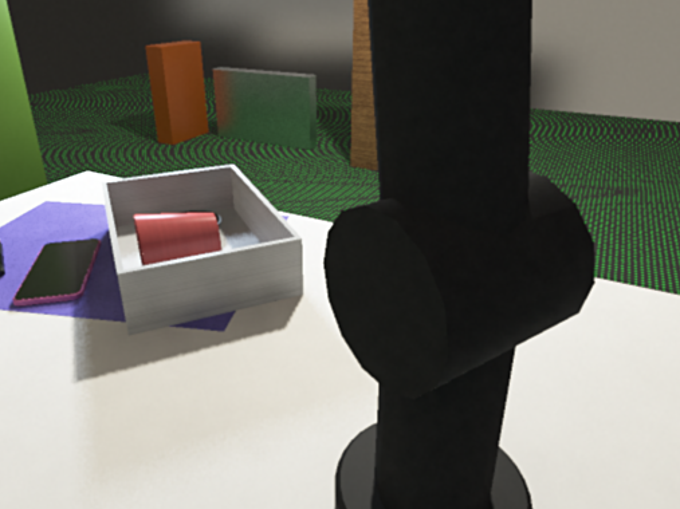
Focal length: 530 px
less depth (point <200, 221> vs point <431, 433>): Point <431, 433>.
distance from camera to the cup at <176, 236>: 63.0 cm.
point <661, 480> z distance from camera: 41.9 cm.
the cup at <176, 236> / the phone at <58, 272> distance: 17.2 cm.
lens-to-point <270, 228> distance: 70.2 cm.
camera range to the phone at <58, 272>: 66.9 cm.
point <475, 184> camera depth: 24.2 cm.
